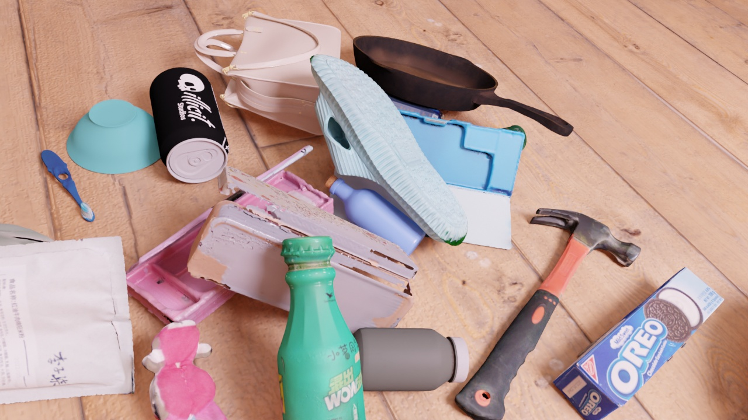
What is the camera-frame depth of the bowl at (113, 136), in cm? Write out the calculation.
Opposite edges: (66, 141), (157, 141)
Actual size parallel to the image plane ≈ 11.4 cm
Size in pixels = 157 - 66 = 91 px
Focal length ≈ 540 px
Depth = focal length * actual size / size in pixels = 540 * 11.4 / 91 = 67.6 cm
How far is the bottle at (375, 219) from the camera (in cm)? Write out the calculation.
Opposite edges: (326, 184), (422, 239)
Actual size parallel to the image plane ≈ 13.1 cm
Size in pixels = sqrt((422 - 326)^2 + (239 - 184)^2) = 111 px
Depth = focal length * actual size / size in pixels = 540 * 13.1 / 111 = 63.7 cm
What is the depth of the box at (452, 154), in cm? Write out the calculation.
Opposite edges: (325, 136), (519, 165)
Actual size parallel to the image plane ≈ 25.9 cm
Size in pixels = sqrt((519 - 325)^2 + (165 - 136)^2) = 196 px
Depth = focal length * actual size / size in pixels = 540 * 25.9 / 196 = 71.4 cm
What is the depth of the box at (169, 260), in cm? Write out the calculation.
Opposite edges: (126, 281), (313, 147)
Actual size parallel to the image plane ≈ 24.4 cm
Size in pixels = sqrt((313 - 126)^2 + (281 - 147)^2) = 230 px
Depth = focal length * actual size / size in pixels = 540 * 24.4 / 230 = 57.3 cm
